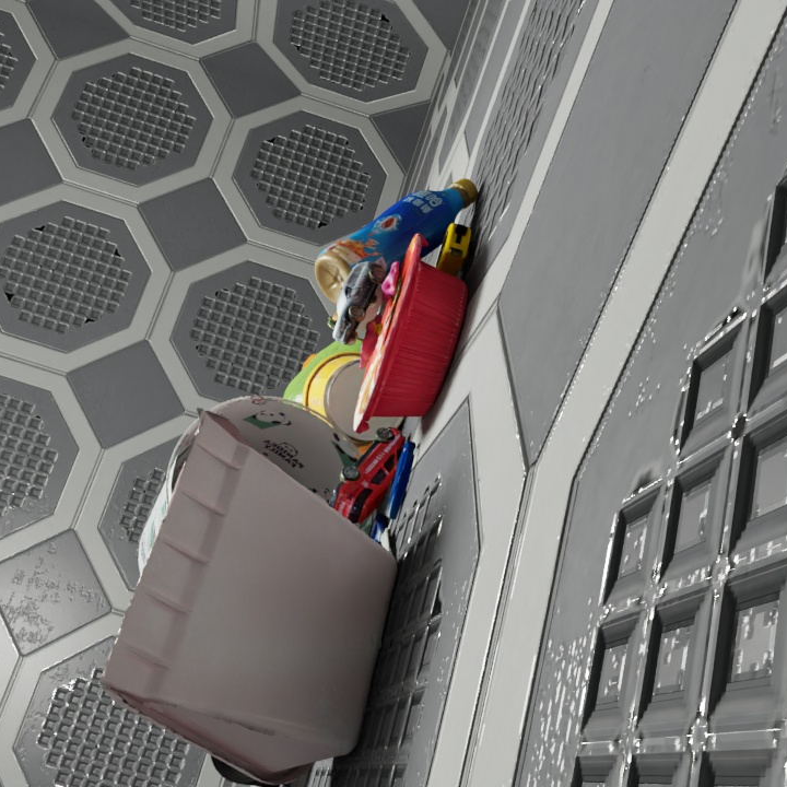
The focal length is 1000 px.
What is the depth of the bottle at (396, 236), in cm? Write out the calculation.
Edges: (315, 281), (477, 189)
Real span ≈ 19.5 cm
Span in pixels = √((477 − 315)² + (281 − 189)²) = 186 px
Distance from the camera = focal length × real span ÷ span in pixels = 1000 × 19.5 ÷ 186 = 104.8 cm
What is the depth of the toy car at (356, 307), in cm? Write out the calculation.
Edges: (375, 261), (337, 342)
Real span ≈ 8.3 cm
Span in pixels = √((375 − 337)² + (342 − 261)²) = 89 px
Distance from the camera = focal length × real span ÷ span in pixels = 1000 × 8.3 ÷ 89 = 93.3 cm
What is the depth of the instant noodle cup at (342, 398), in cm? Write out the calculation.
Edges: (314, 356), (373, 440)
Real span ≈ 12.1 cm
Span in pixels = √((373 − 314)² + (440 − 356)²) = 103 px
Distance from the camera = focal length × real span ÷ span in pixels = 1000 × 12.1 ÷ 103 = 117.5 cm
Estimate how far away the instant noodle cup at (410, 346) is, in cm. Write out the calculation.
Edges: (422, 237), (354, 431)
Real span ≈ 19.4 cm
Span in pixels = √((422 − 354)² + (431 − 237)²) = 206 px
Distance from the camera = focal length × real span ÷ span in pixels = 1000 × 19.4 ÷ 206 = 94.2 cm
